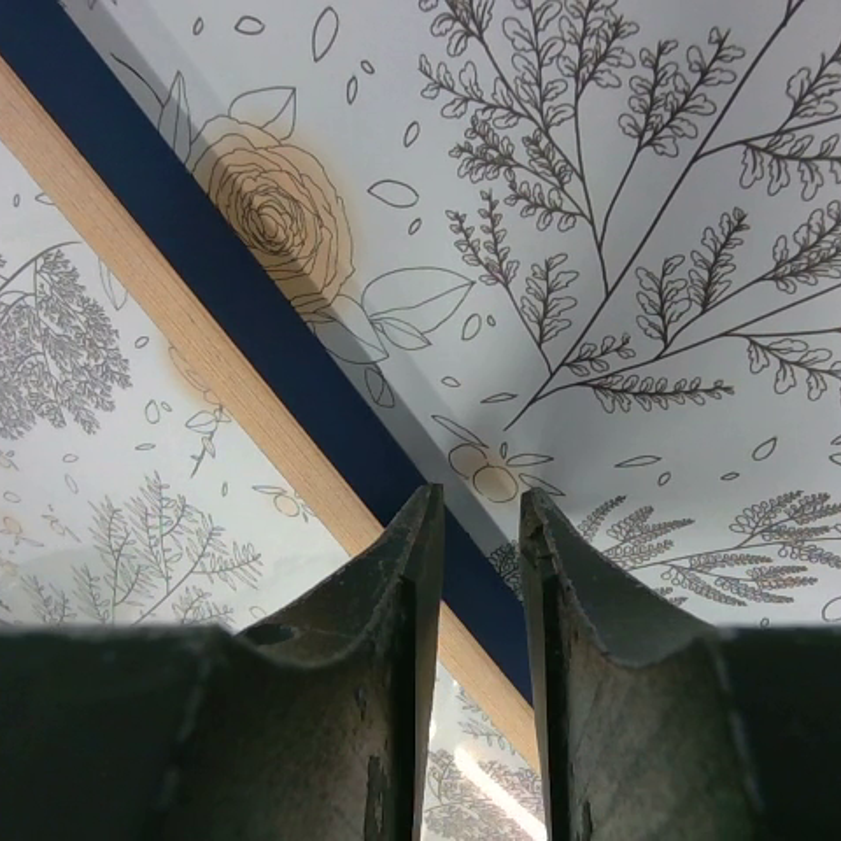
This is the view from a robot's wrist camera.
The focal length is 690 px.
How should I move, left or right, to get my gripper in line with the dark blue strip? left
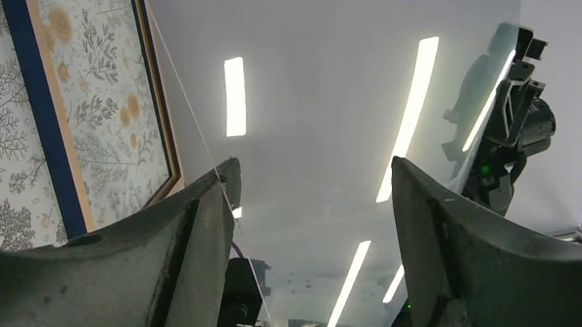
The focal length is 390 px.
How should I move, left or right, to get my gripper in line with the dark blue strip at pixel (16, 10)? left
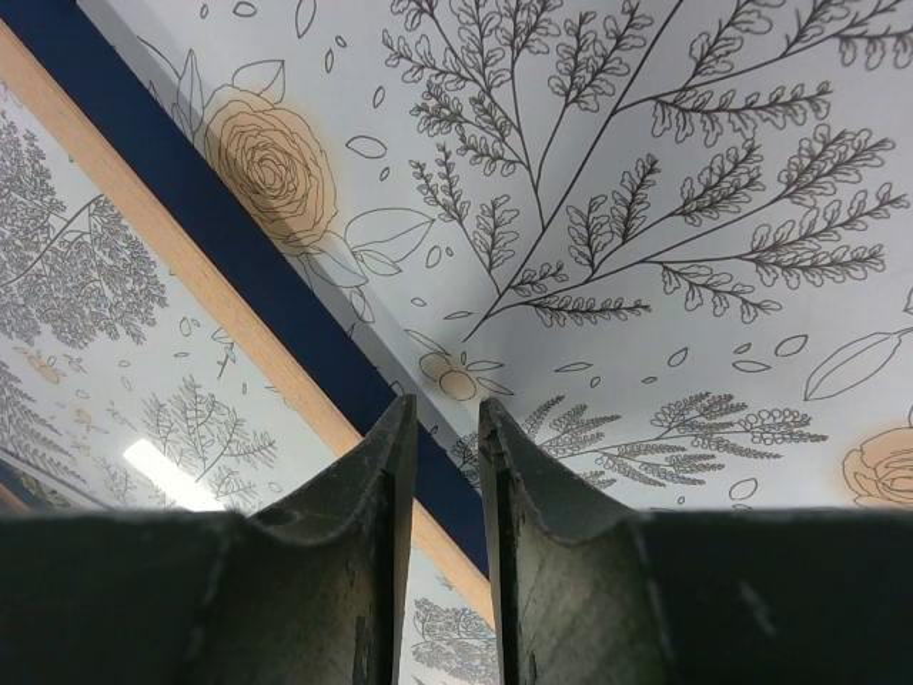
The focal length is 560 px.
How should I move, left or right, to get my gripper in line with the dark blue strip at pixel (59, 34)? left
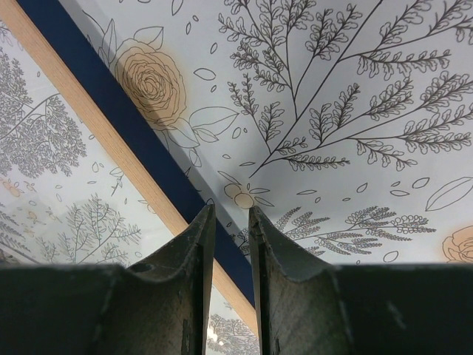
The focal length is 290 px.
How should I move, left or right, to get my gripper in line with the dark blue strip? left
